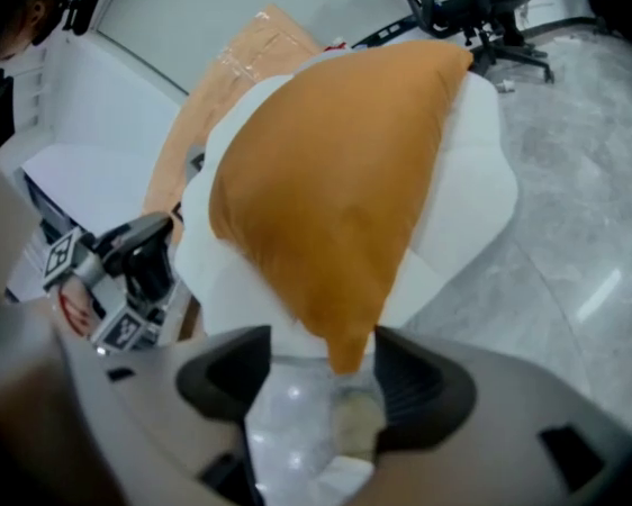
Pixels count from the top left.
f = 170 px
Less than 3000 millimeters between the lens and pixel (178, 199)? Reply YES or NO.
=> YES
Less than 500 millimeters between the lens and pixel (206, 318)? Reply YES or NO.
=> YES
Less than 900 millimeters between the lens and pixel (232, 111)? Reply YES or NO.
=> YES
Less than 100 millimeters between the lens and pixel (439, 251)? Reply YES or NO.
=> NO
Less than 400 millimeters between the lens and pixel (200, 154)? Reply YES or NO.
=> NO
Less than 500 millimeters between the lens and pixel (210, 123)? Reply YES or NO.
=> NO
